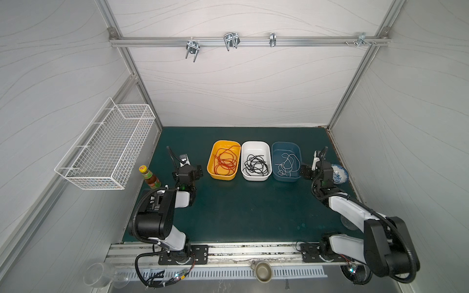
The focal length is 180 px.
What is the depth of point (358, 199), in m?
0.930
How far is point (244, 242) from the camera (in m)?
0.783
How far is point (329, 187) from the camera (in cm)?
69.8
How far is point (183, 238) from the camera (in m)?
0.643
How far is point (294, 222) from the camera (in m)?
0.840
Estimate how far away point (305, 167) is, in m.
0.821
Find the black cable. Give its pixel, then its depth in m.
(254, 164), 1.024 m
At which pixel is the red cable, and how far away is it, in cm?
(226, 161), 105.6 cm
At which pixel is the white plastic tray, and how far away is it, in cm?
(256, 156), 106.7 cm
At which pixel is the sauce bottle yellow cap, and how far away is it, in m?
(151, 180), 0.856 m
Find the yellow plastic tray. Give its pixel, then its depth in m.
(223, 159), 1.057 m
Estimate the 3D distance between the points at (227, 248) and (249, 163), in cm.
44.3
